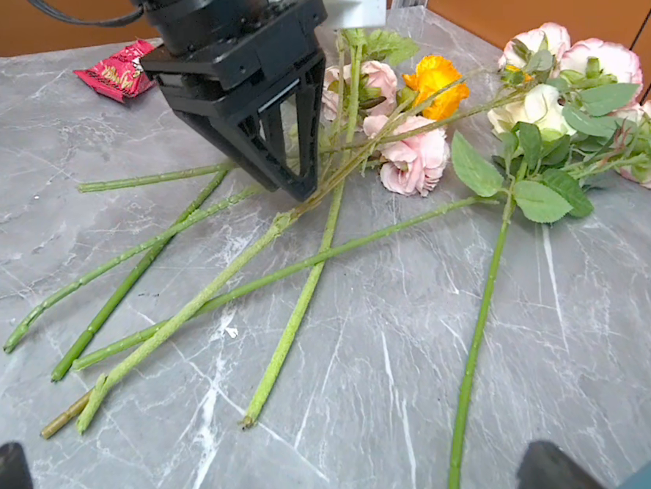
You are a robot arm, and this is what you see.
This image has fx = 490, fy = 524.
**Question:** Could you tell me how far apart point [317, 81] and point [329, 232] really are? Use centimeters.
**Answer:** 11.8

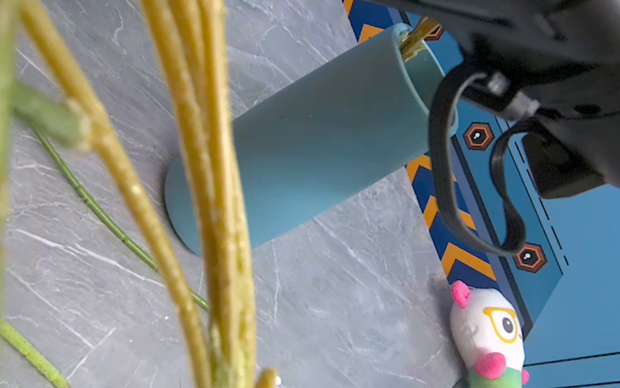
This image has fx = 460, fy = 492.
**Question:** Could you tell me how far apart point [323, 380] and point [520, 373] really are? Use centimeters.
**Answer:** 35.7

